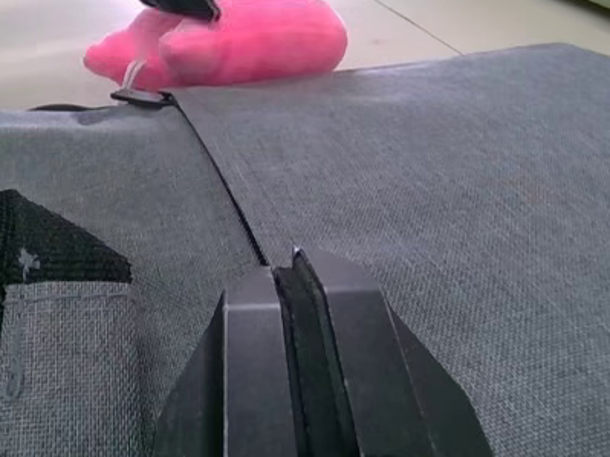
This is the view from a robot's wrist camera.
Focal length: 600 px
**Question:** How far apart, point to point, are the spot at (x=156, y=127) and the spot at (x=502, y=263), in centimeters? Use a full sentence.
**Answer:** Measured point to point, the spot at (x=156, y=127) and the spot at (x=502, y=263) are 10.2 centimeters apart.

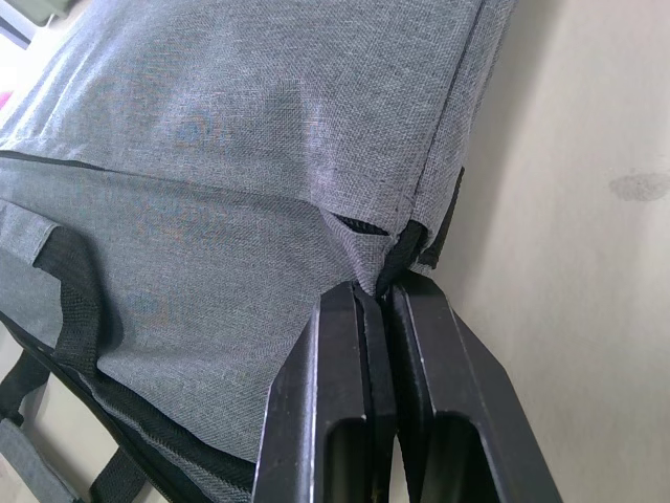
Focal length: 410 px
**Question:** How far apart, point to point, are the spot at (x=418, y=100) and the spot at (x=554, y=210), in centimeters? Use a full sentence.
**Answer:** Measured point to point, the spot at (x=418, y=100) and the spot at (x=554, y=210) are 4.8 centimeters apart.

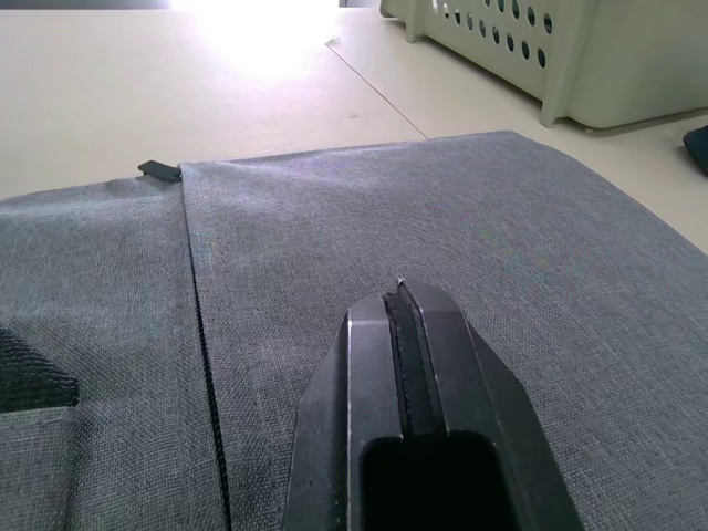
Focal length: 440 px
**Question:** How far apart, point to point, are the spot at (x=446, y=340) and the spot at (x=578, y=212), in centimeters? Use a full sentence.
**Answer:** Measured point to point, the spot at (x=446, y=340) and the spot at (x=578, y=212) are 12.6 centimeters apart.

